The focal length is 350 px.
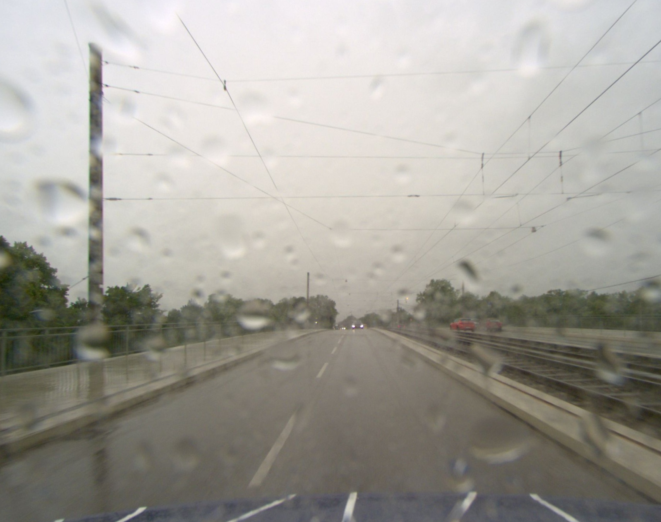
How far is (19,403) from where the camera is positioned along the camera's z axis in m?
6.75

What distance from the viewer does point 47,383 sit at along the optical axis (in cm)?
883

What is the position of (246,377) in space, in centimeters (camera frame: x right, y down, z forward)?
(-234, 333, 978)

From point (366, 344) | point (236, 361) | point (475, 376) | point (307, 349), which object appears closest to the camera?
point (475, 376)

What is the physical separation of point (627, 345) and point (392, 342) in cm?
1403

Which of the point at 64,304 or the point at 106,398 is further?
the point at 64,304

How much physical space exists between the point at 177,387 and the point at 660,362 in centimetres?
1363

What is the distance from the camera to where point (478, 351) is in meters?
13.9

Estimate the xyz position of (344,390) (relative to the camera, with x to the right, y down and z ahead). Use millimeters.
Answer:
(322, 2958, 7689)

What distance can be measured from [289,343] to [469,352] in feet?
38.6

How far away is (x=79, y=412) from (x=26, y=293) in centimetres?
3715

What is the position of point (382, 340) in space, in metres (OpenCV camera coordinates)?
(3.48, 5.28, 22.58)

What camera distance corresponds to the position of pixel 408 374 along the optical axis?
9336 mm

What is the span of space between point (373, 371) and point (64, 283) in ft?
202

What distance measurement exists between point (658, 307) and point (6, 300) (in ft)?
361

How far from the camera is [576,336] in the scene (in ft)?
79.3

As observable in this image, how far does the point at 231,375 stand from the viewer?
10.6m

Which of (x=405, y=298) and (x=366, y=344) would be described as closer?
(x=366, y=344)

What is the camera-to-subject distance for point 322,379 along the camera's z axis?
360 inches

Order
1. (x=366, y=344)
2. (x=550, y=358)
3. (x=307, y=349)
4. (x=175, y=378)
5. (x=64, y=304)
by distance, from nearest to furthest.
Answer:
(x=175, y=378) < (x=550, y=358) < (x=307, y=349) < (x=366, y=344) < (x=64, y=304)

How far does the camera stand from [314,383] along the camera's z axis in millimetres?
8526

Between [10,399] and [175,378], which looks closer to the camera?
[10,399]

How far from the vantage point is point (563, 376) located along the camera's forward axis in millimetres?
8106
